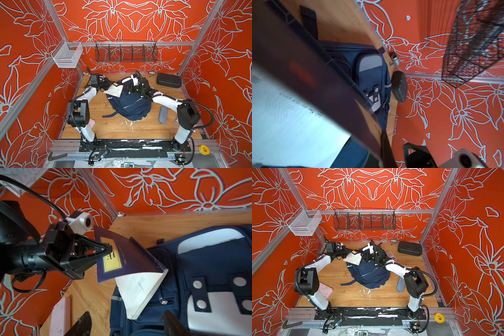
Question: From the jaws, how far left or right is the book at (127,257)?
Answer: It comes to 0.2 centimeters right.

